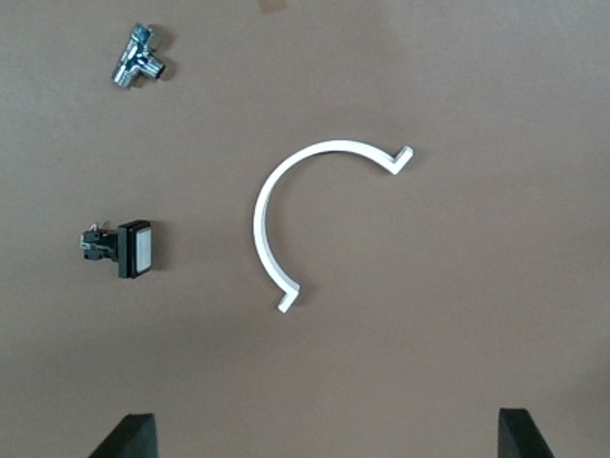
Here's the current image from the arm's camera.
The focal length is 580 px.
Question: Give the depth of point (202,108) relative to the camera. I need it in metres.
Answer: Roughly 0.552 metres.

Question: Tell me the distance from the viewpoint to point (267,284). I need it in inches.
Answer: Approximately 23.0 inches.

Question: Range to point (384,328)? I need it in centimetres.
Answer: Depth: 58.4 centimetres.

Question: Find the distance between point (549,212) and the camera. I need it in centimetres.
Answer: 54.7 centimetres from the camera.

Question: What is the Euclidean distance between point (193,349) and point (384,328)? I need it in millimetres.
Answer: Close to 194 millimetres.

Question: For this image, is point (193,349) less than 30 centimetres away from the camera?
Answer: No.

